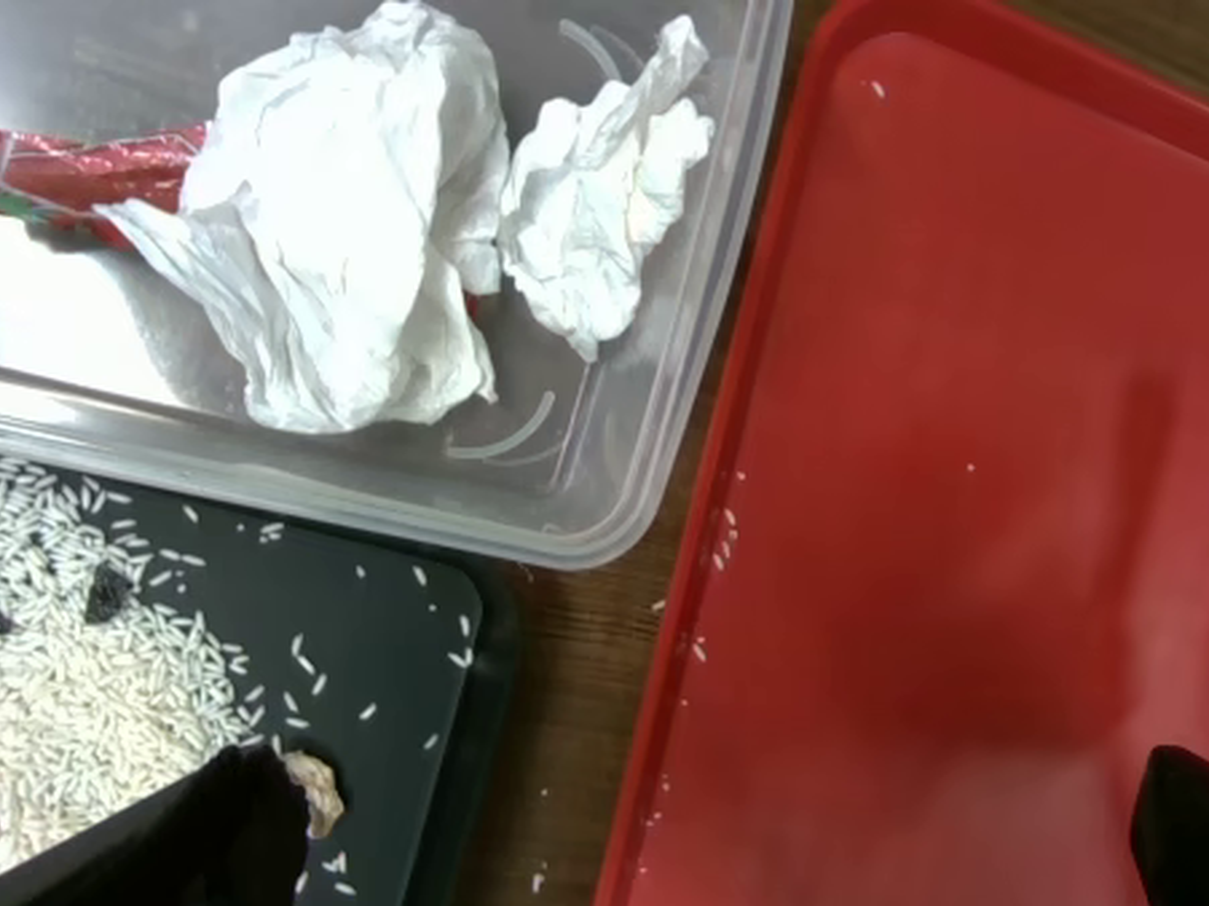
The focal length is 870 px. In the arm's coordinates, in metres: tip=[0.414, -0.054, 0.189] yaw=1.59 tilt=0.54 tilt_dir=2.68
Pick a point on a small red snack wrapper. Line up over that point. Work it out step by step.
Small red snack wrapper: at (36, 178)
Spot straight below the gripper: (555, 596)
Gap right in the picture: about -0.139 m
Gap up in the picture: about 0.114 m
Picture right, in the arm's axes = (cos(yaw), sin(yaw)) = (cos(1.59), sin(1.59)) = (-0.019, 1.000)
Picture up, in the arm's axes = (-sin(yaw), cos(yaw)) = (-1.000, -0.019)
Move = gap right * picture right + gap up * picture up = -0.139 * (-0.019, 1.000) + 0.114 * (-1.000, -0.019) = (-0.111, -0.141) m
Goal = tip + move = (0.414, -0.054) + (-0.111, -0.141) = (0.303, -0.195) m
Distance to move = sqrt((-0.111)^2 + (-0.141)^2) = 0.179 m
Lined up before the move (within 0.02 m)? 0.179 >= 0.02, so no
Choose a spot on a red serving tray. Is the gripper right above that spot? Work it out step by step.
Red serving tray: at (990, 593)
Spot straight below the gripper: (555, 596)
Gap right in the picture: about 0.162 m
Gap up in the picture: about -0.002 m
Picture right, in the arm's axes = (cos(yaw), sin(yaw)) = (cos(1.59), sin(1.59)) = (-0.019, 1.000)
Picture up, in the arm's axes = (-sin(yaw), cos(yaw)) = (-1.000, -0.019)
Move = gap right * picture right + gap up * picture up = 0.162 * (-0.019, 1.000) + (-0.002) * (-1.000, -0.019) = (-0.001, 0.162) m
Goal = tip + move = (0.414, -0.054) + (-0.001, 0.162) = (0.413, 0.108) m
Distance to move = sqrt((-0.001)^2 + 0.162^2) = 0.162 m
Lined up (within 0.02 m)? 0.162 >= 0.02, so no
